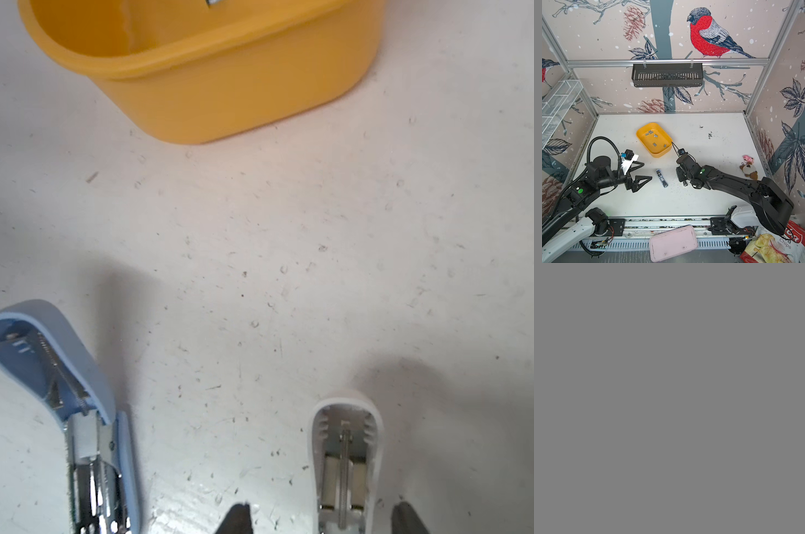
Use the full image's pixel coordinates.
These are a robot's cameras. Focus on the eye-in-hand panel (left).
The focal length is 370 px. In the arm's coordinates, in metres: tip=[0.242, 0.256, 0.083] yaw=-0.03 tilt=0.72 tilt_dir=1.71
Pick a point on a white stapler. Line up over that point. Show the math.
White stapler: pixel (343, 487)
Where the gripper would land: (336, 484)
Gap right in the picture ≈ 0.003 m
Gap up in the picture ≈ -0.002 m
Picture right, in the arm's axes = (cos(yaw), sin(yaw)) = (cos(-0.03), sin(-0.03)) = (1.000, -0.030)
Picture up, in the arm's axes = (-sin(yaw), cos(yaw)) = (0.030, 1.000)
Move = gap right · picture right + gap up · picture up = 0.003 · (1.000, -0.030) + (-0.002) · (0.030, 1.000) = (0.003, -0.002) m
Target = tip + move = (0.242, 0.256) + (0.003, -0.002) = (0.245, 0.254) m
Length of the move = √(0.003² + (-0.002)²) = 0.004 m
Lined up before moving (within 0.02 m)? 0.004 < 0.02, so yes
